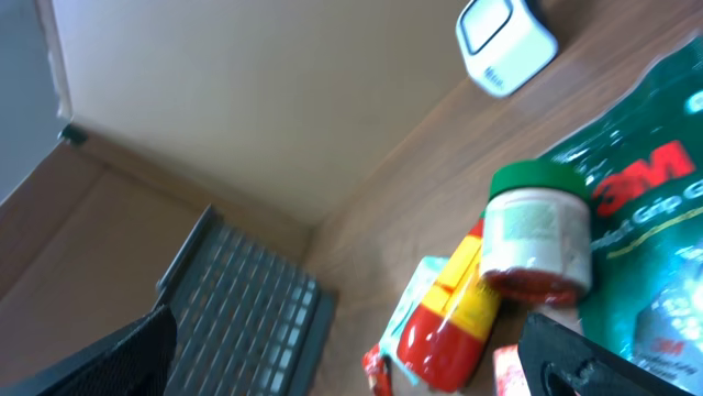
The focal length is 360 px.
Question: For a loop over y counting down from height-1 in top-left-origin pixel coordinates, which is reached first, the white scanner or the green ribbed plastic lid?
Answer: the green ribbed plastic lid

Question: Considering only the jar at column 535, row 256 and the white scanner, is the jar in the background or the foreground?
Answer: the foreground

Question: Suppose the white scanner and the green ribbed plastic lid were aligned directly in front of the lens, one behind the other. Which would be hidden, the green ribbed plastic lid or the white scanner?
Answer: the white scanner

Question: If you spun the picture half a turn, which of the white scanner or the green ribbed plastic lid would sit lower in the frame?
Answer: the white scanner

